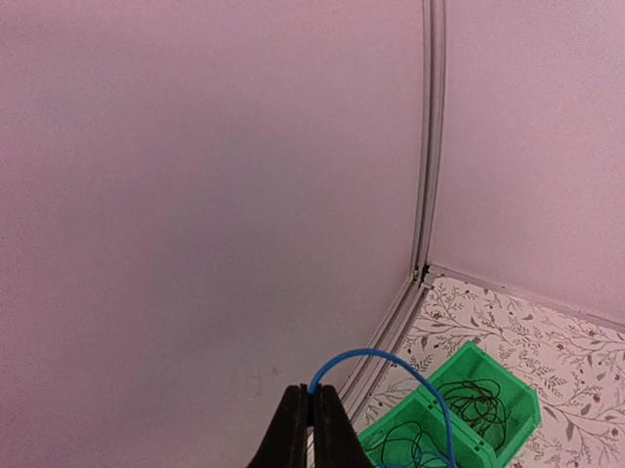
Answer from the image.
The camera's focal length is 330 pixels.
nearer the camera, the surface at (423, 170) or the surface at (52, 414): The surface at (52, 414)
the surface at (187, 429) distance to camera: 234 mm
the surface at (94, 28) z distance from camera: 113 mm
the surface at (52, 414) → the surface at (94, 28) length: 205 mm
distance camera to the surface at (320, 313): 384 mm
the surface at (545, 394) distance to camera: 415 mm
depth of the surface at (569, 153): 411 mm
